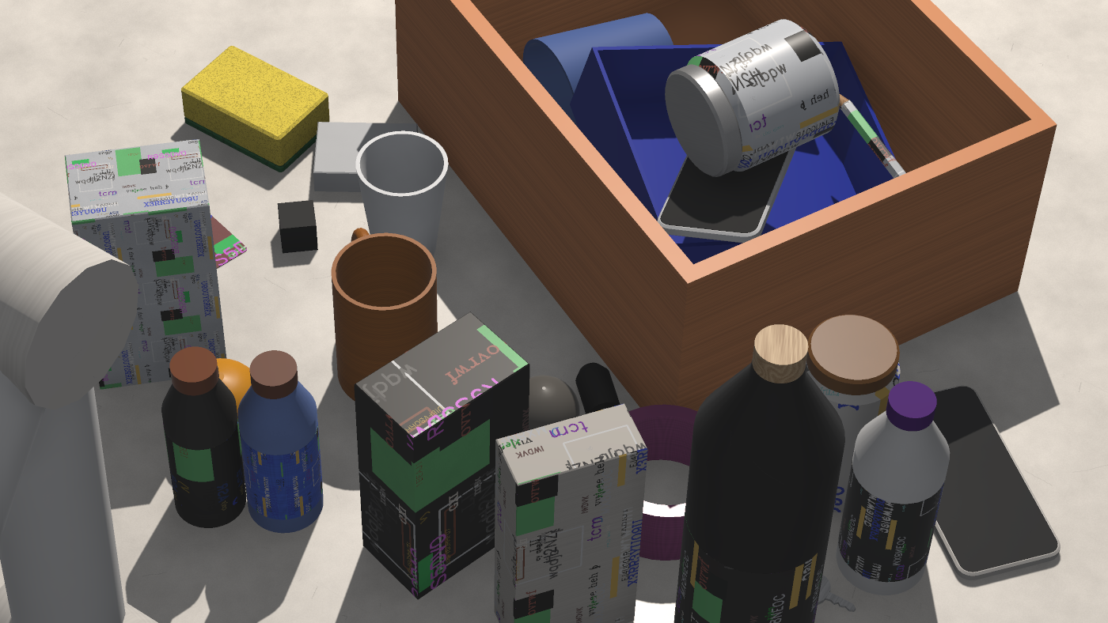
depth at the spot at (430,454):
1.58m
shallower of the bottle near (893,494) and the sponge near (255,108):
the bottle
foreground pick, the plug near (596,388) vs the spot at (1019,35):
the plug near (596,388)
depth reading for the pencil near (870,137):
1.86m
